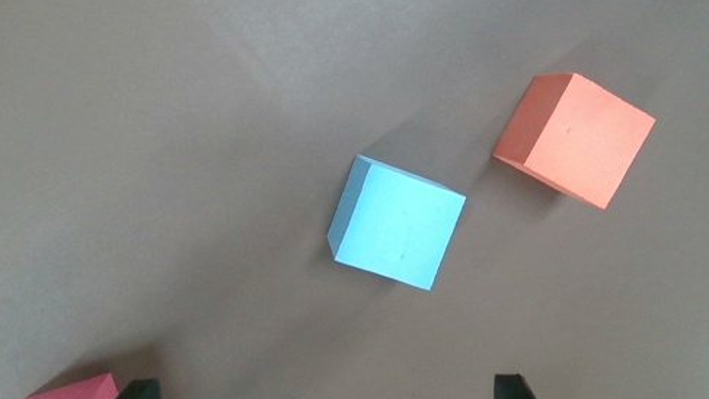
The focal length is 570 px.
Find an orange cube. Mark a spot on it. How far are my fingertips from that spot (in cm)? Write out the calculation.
Where the fingertips would meet: at (328, 386), depth ≈ 16.4 cm
Orange cube: at (575, 140), depth ≈ 33.1 cm
Forward = object depth - fingertip depth = 33.1 - 16.4 = 16.7 cm
Right of the fingertips ≈ 13.5 cm
Down from the fingertips ≈ -8.4 cm
Total distance = √(forward² + right² + down²) = √(16.7² + 13.5² + (-8.4)²) = 23.1 cm
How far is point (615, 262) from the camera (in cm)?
41.2
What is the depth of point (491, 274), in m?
0.401
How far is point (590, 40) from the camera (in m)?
0.382
